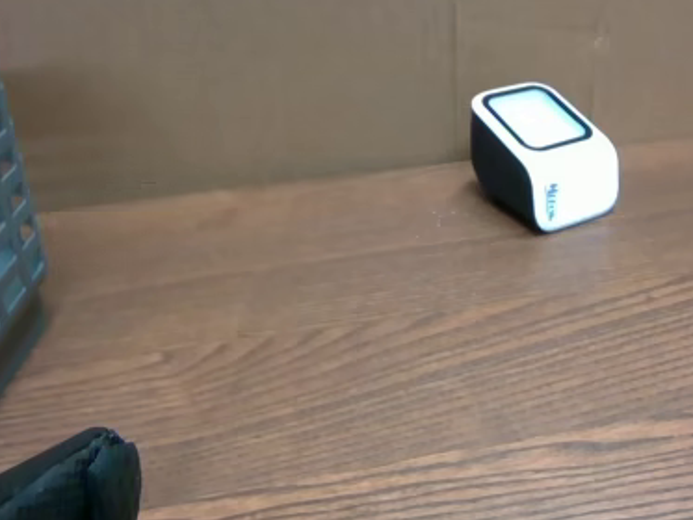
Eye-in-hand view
Input: The spot at pixel [43, 123] farther than the spot at pixel [93, 377] by in cm? Reply in plain English.
Output: It's 20.0 cm farther away.
Input: The spot at pixel [517, 283] farther than the spot at pixel [550, 342] by in cm? Reply in plain English.
Output: It's 5.8 cm farther away.
Input: The spot at pixel [192, 377] farther than the spot at pixel [363, 446] by in cm? Reply in plain English.
Output: It's 6.4 cm farther away.
Input: I'd like the distance from the camera to the spot at pixel [640, 17]. (Unit: cm) Reply in plain English.
Output: Looks like 56.5 cm.
